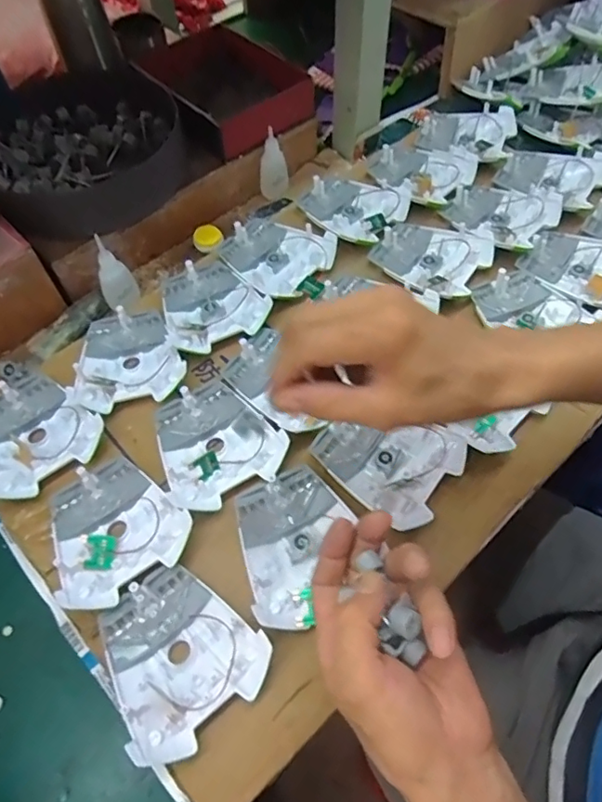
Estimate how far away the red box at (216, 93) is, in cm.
61.2
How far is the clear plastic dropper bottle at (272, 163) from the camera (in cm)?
60.5
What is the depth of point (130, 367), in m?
0.485
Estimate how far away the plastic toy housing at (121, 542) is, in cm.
41.5
